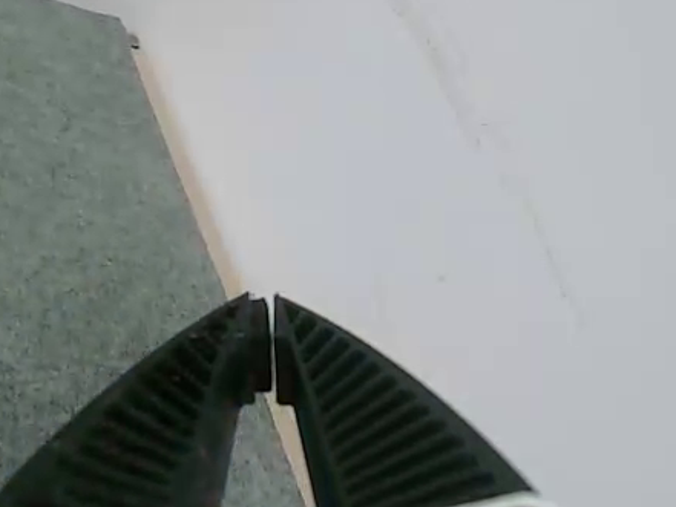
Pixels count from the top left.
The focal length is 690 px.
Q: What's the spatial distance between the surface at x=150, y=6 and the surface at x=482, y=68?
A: 0.30 metres
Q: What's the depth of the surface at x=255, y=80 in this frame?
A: 0.52 metres
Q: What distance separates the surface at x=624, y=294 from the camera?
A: 0.40 metres
